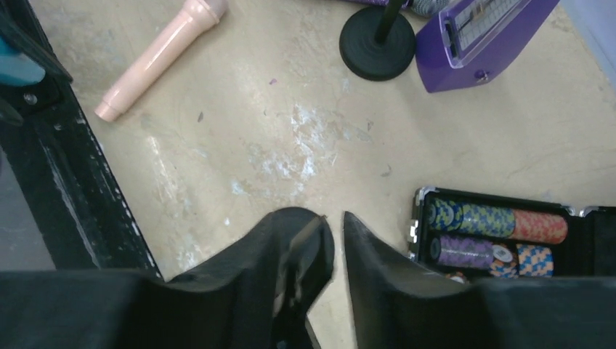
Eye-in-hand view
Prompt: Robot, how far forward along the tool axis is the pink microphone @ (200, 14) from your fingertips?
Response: Approx. 357 mm.

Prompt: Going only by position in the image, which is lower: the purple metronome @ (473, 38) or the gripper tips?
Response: The gripper tips.

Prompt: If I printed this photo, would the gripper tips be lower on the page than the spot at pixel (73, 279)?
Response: No.

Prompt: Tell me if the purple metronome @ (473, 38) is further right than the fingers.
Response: Yes.

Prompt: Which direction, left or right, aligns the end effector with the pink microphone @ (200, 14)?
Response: Left.

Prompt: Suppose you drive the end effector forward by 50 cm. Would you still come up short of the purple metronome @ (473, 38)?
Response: No.

